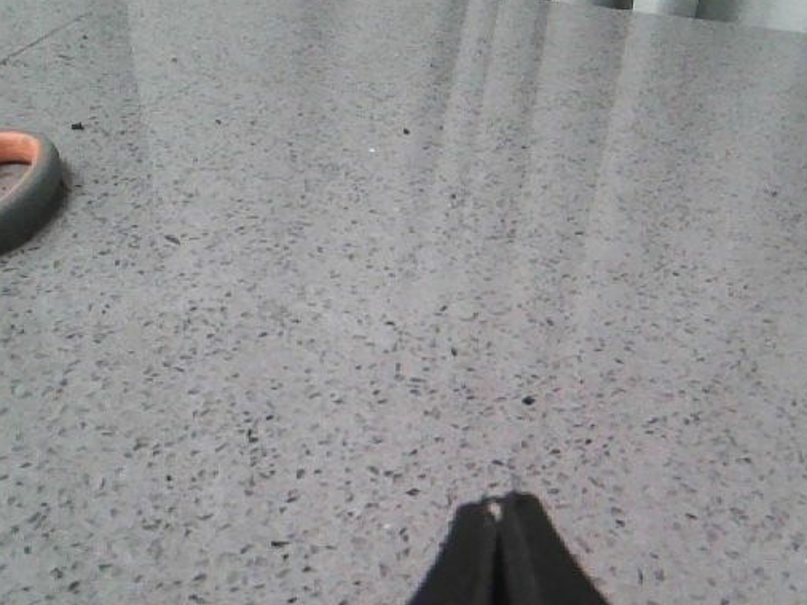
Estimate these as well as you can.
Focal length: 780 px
(1) Depth to the scissors at (23, 209), please. I need it in centimetres. Round it.
Solution: Approximately 24 centimetres
(2) left or right of the gripper, the scissors at (23, 209)?
Solution: Left
